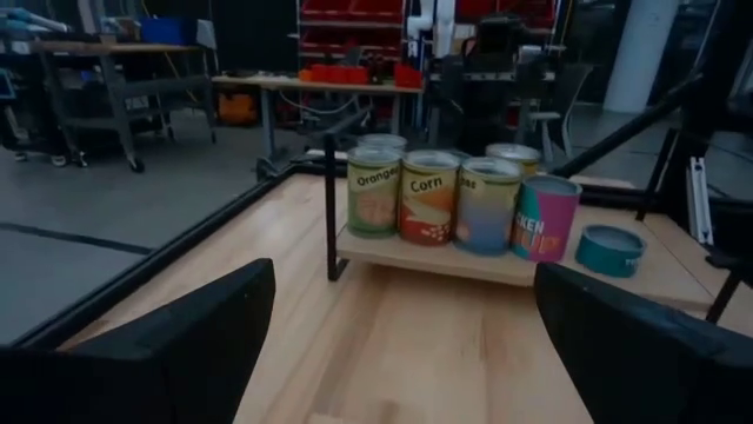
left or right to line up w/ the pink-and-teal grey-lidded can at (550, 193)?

Right

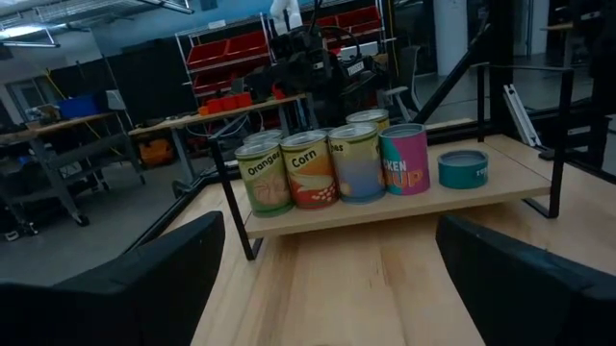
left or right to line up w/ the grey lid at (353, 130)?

Right

